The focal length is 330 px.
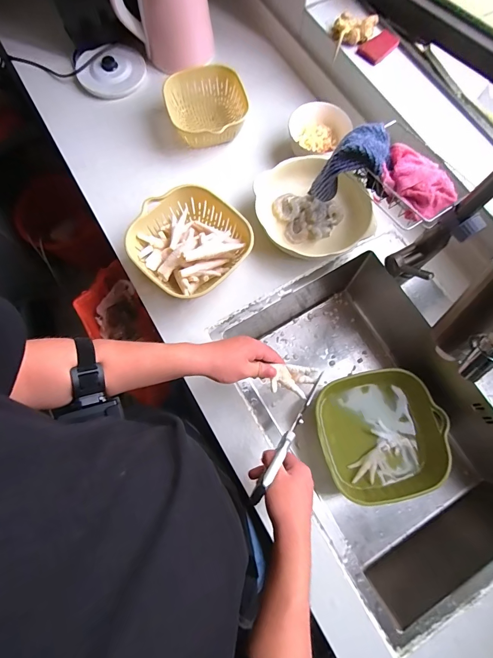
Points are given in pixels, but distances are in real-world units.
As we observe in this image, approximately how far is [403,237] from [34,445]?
718mm

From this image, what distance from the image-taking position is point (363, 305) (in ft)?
2.831

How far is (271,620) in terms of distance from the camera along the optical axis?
33.4 centimetres

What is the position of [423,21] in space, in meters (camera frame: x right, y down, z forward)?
(0.364, -0.632, 0.688)

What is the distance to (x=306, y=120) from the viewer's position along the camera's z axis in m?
0.704

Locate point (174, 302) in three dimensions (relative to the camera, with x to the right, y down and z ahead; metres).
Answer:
(-0.138, -0.051, 0.647)

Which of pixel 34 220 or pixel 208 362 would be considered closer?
pixel 208 362

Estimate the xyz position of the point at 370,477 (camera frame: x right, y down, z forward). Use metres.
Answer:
(0.260, 0.310, 0.701)

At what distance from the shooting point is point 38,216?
1188 mm

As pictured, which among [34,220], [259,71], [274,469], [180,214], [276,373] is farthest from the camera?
[34,220]

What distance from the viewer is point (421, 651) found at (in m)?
0.509

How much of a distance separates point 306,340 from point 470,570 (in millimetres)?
502

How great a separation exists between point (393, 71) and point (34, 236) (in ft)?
3.914

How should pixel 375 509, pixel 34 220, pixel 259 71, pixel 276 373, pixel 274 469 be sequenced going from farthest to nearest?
pixel 34 220 > pixel 259 71 > pixel 375 509 > pixel 276 373 > pixel 274 469

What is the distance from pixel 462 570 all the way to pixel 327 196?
0.665 m

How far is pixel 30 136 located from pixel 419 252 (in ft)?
3.918

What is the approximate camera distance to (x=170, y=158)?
0.742 meters

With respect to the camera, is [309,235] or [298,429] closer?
[309,235]

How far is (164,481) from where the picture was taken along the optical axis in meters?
0.298

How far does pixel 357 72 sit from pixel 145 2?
1.591 ft

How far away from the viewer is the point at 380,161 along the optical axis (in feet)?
1.675

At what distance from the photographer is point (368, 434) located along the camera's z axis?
2.409 feet

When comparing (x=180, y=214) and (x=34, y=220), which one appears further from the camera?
(x=34, y=220)
